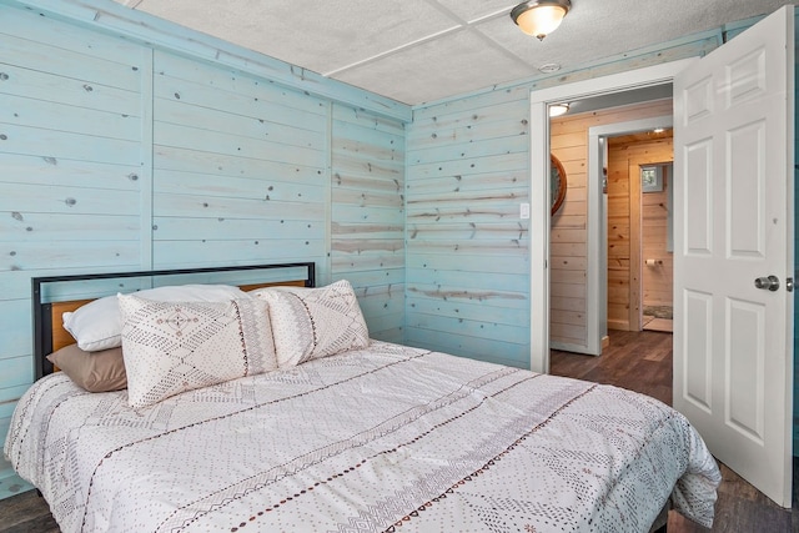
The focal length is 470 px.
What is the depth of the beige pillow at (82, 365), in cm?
188.1
